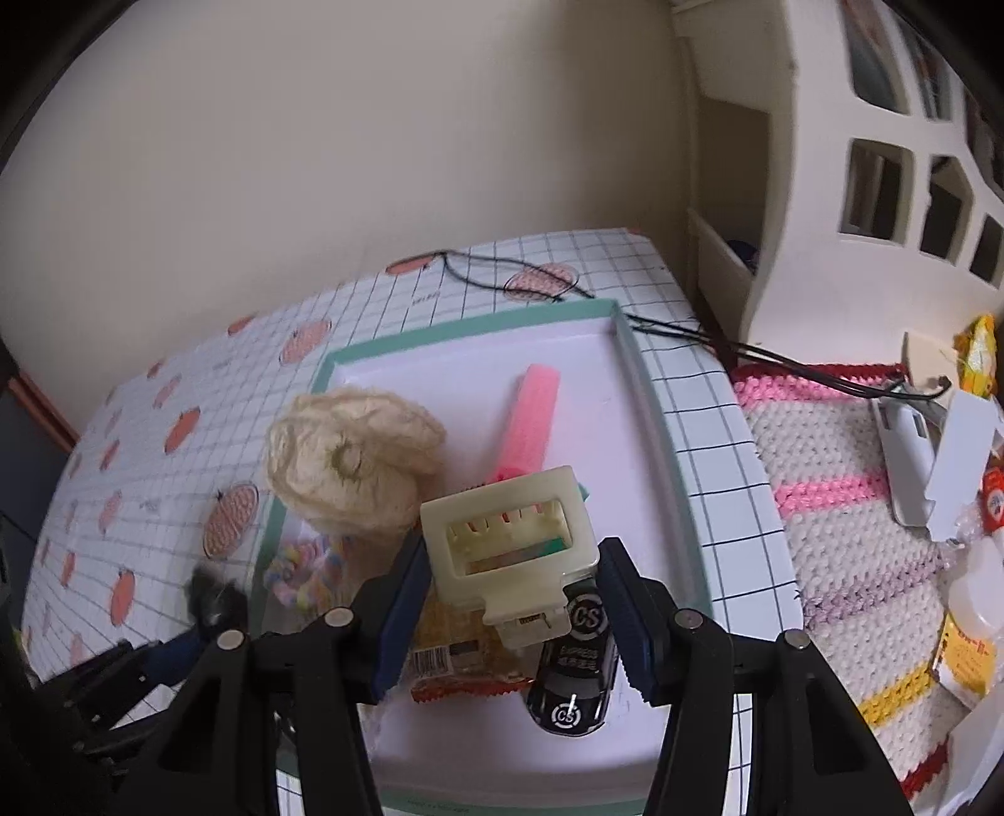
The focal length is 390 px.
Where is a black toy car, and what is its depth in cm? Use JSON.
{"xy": [575, 678], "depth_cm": 12.9}
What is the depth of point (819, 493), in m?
0.180
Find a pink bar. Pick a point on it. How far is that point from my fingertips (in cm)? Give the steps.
Where the fingertips would meet: at (512, 549), depth ≈ 12.9 cm
Pink bar: at (534, 421), depth ≈ 20.6 cm
Ahead = object depth - fingertip depth = 20.6 - 12.9 = 7.7 cm
Right of the fingertips ≈ 1.2 cm
Down from the fingertips ≈ -4.8 cm
Distance = √(ahead² + right² + down²) = √(7.7² + 1.2² + (-4.8)²) = 9.2 cm
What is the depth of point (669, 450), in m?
0.182
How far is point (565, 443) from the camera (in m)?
0.227
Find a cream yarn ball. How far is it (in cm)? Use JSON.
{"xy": [355, 462], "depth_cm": 17.1}
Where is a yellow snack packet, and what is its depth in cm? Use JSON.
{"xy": [449, 647], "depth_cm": 14.2}
